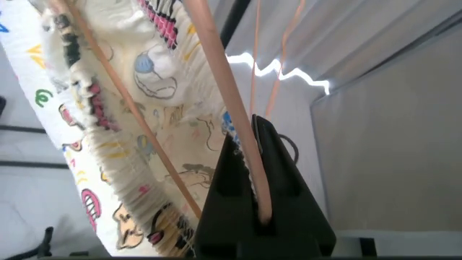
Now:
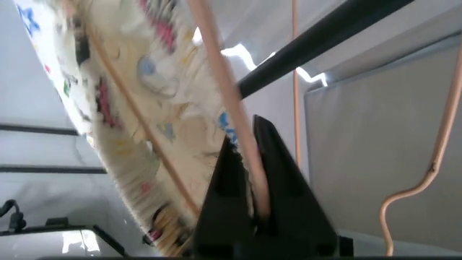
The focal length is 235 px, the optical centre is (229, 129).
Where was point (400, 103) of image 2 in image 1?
[397, 98]
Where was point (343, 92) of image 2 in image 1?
[346, 97]
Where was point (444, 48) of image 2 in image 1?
[429, 44]
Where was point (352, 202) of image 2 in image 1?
[363, 199]
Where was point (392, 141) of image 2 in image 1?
[394, 134]
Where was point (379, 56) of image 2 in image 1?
[374, 60]
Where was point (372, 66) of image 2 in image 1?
[368, 69]
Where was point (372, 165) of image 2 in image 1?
[378, 159]
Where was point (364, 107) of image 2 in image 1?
[365, 107]
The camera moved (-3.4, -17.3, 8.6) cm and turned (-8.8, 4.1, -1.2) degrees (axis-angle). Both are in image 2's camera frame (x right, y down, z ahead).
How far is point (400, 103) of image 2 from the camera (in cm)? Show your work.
Match in image 1: (397, 98)
Lens distortion: small
Without the rotation = (397, 98) rotated by (8.8, -4.1, 1.2) degrees = (378, 66)
Disparity in y = 66 - 103 = -37 px
Pixels from centre = 66 - 129 = -63 px
Depth = (focal length × move down - pixels from centre × move ahead) / disparity = (235 × (-17.3) - (-63) × 8.6) / (-37) = (-4065.5 - (-541.8)) / (-37) = -3523.7 / (-37) = 95.2 cm
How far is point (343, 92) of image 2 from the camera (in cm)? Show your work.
Match in image 1: (346, 97)
Lens distortion: small
Without the rotation = (346, 97) rotated by (8.8, -4.1, 1.2) degrees = (330, 63)
Disparity in y = 63 - 92 = -29 px
Pixels from centre = 63 - 129 = -66 px
Depth = (focal length × move down - pixels from centre × move ahead) / disparity = (235 × (-17.3) - (-66) × 8.6) / (-29) = (-4065.5 - (-567.6)) / (-29) = -3497.9 / (-29) = 120.6 cm
